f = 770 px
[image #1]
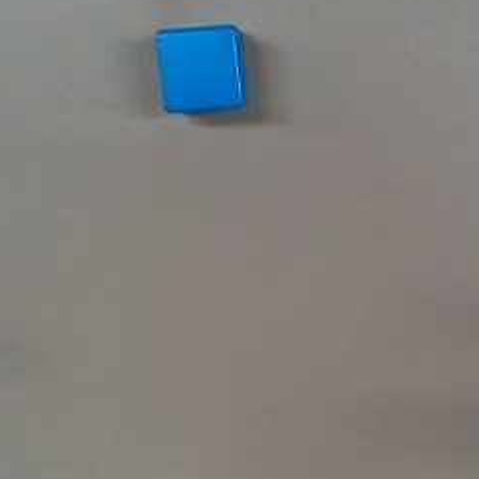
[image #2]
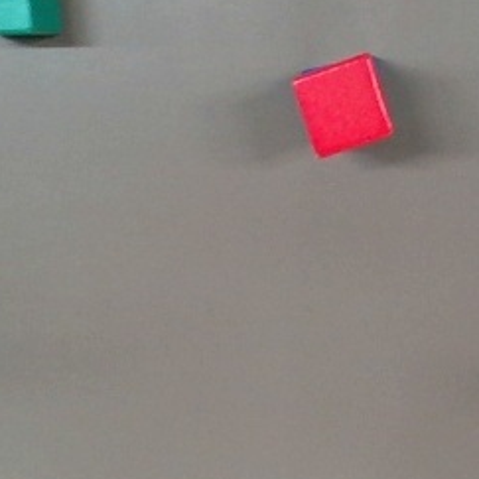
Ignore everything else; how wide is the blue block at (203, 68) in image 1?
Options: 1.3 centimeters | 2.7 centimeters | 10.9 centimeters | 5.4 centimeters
5.4 centimeters
